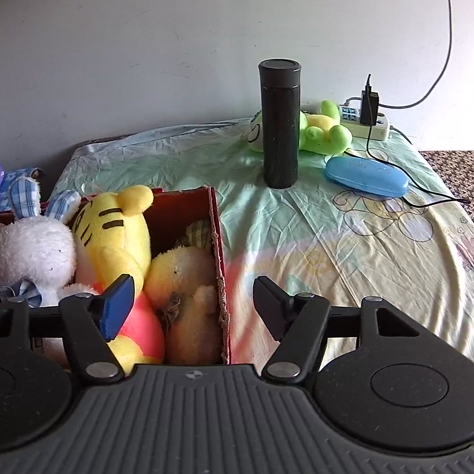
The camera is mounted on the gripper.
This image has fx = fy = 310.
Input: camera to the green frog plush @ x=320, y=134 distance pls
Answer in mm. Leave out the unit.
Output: 501
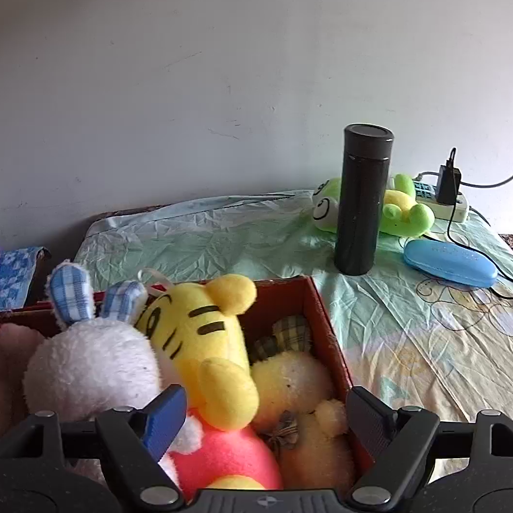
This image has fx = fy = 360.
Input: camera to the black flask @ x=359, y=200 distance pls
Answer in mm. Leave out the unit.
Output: 422
